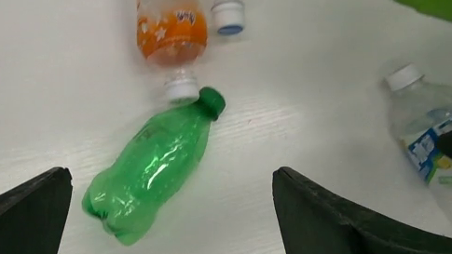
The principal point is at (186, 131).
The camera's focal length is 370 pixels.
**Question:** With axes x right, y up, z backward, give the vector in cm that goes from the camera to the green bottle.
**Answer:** (-2.7, -3.8, -29.1)

